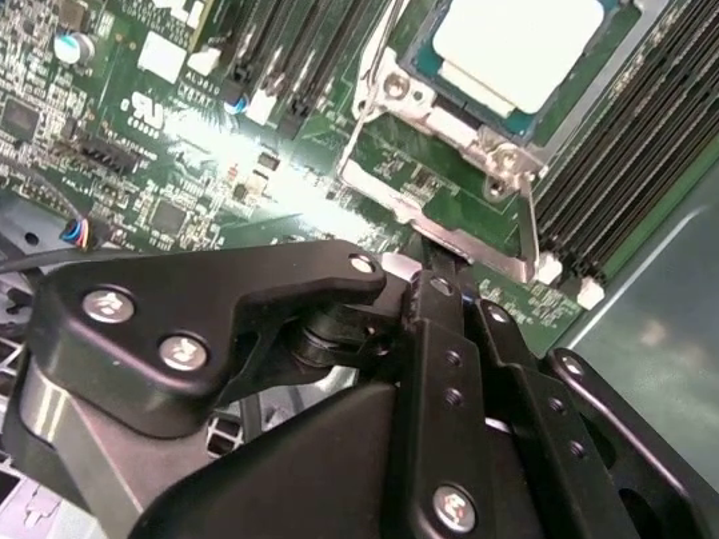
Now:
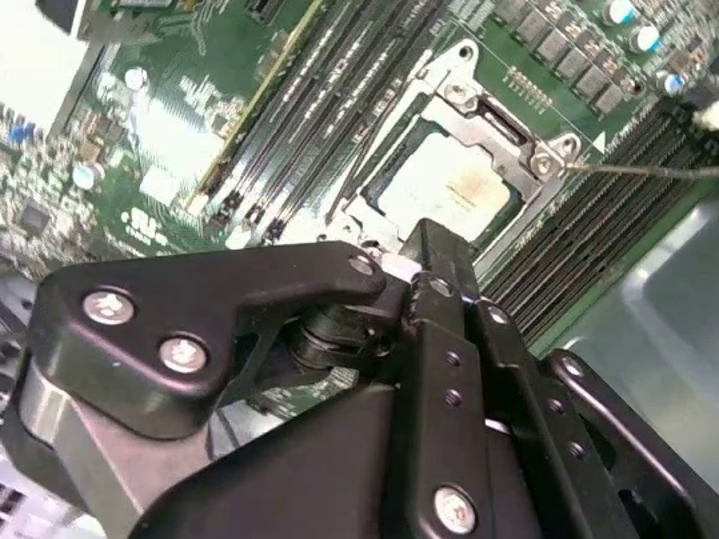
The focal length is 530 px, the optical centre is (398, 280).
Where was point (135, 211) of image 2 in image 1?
[136, 96]
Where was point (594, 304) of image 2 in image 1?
[714, 166]
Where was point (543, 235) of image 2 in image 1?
[647, 72]
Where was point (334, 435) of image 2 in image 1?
on the gripper
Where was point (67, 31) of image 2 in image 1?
out of view
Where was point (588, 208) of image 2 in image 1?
[705, 29]
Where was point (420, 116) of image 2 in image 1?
out of view
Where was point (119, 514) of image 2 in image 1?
on the gripper
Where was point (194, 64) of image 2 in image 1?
out of view
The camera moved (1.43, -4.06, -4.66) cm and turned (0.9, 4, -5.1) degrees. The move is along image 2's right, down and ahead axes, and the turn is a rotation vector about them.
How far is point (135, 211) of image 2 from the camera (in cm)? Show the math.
Match in image 1: (136, 96)
Lens distortion: small
Without the rotation = (136, 96) rotated by (-0.9, -4, 5.1) degrees = (108, 74)
Parallax in y = 74 - 211 = -137 px
Pixels from centre = 74 - 280 = -206 px
Depth = (focal length * move down - pixels from centre * move ahead) / parallax = (530 * (-4.06) - (-206) * (-4.66)) / (-137) = (-2151.8 - 959.96) / (-137) = -3111.76 / (-137) = 22.7 cm
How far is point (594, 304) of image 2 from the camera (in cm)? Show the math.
Match in image 1: (714, 166)
Lens distortion: small
Without the rotation = (714, 166) rotated by (-0.9, -4, 5.1) degrees = (673, 205)
Parallax in y = 205 - 304 = -99 px
Pixels from centre = 205 - 280 = -75 px
Depth = (focal length * move down - pixels from centre * move ahead) / parallax = (530 * (-4.06) - (-75) * (-4.66)) / (-99) = (-2151.8 - 349.5) / (-99) = -2501.3 / (-99) = 25.3 cm
